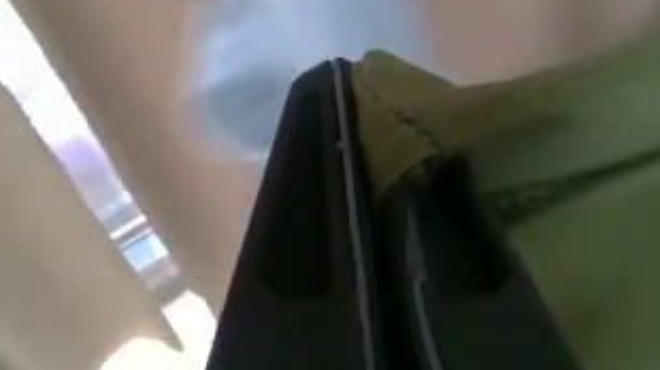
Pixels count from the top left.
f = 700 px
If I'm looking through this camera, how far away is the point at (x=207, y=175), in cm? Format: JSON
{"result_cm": 91.8}
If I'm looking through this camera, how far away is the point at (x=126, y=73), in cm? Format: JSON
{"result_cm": 77.0}
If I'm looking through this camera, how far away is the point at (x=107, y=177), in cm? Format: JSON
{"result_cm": 84.6}
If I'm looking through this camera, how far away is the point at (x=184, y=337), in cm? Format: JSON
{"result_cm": 110.6}
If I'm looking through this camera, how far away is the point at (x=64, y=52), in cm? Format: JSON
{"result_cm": 71.8}
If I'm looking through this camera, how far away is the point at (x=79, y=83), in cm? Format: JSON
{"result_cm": 74.8}
